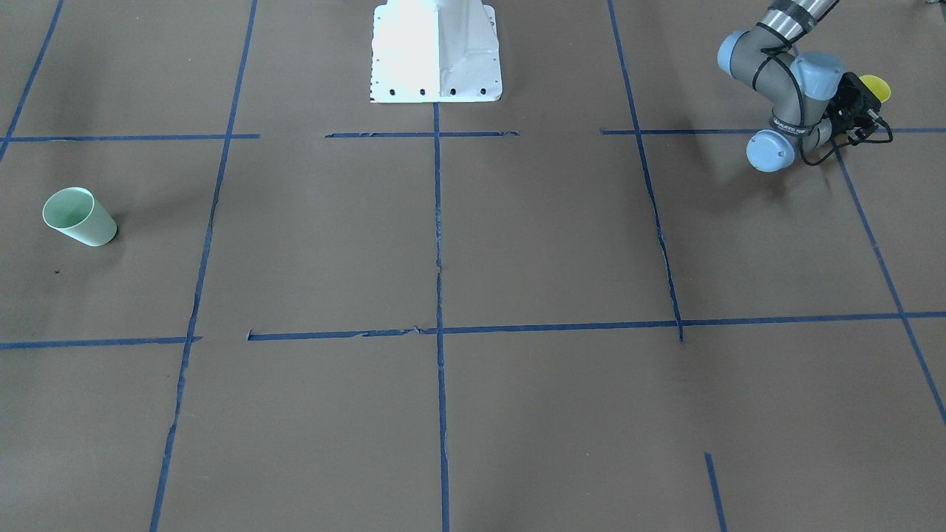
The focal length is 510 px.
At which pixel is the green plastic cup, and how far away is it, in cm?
(75, 211), 85.0 cm
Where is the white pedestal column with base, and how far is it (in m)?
(423, 51), 0.995 m
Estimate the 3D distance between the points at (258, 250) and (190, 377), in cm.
23.1
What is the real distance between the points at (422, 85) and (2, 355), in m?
0.835
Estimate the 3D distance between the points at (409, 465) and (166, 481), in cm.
34.5
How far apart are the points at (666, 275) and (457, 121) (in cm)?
49.4
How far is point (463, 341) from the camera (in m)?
0.829
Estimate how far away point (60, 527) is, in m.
0.698
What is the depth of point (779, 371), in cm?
83.4
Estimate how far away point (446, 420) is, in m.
0.779
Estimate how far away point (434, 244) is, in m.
0.897
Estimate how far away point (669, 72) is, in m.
1.089
